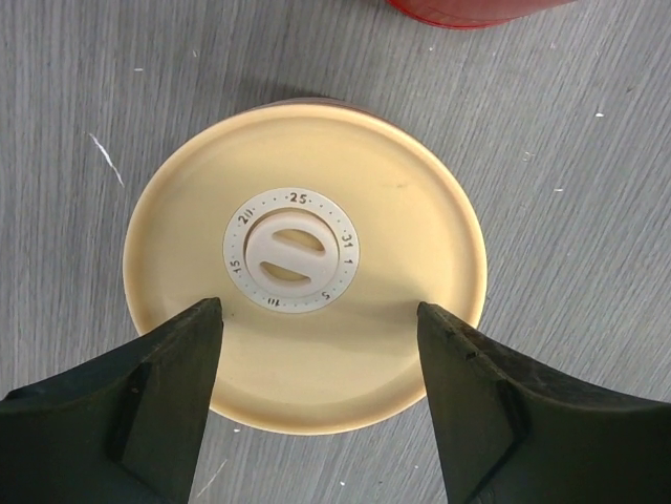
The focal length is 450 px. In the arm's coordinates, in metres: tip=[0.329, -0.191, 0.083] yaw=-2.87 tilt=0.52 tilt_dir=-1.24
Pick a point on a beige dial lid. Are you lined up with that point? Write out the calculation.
Beige dial lid: pixel (318, 368)
Going straight down, the gripper lands at: (318, 309)
Error right in the image ≈ 0.000 m
Error up in the image ≈ -0.022 m
Image right, in the arm's axes = (cos(yaw), sin(yaw)) = (cos(-2.87), sin(-2.87)) = (-0.963, -0.268)
Image up, in the arm's axes = (-sin(yaw), cos(yaw)) = (0.268, -0.963)
Move = error right × image right + error up × image up = 0.000 × (-0.963, -0.268) + (-0.022) × (0.268, -0.963) = (-0.006, 0.021) m
Goal = tip + move = (0.329, -0.191) + (-0.006, 0.021) = (0.323, -0.170) m
Distance to move = √((-0.006)² + 0.021²) = 0.022 m
Lined up (within 0.02 m)? 0.022 ≥ 0.02, so no
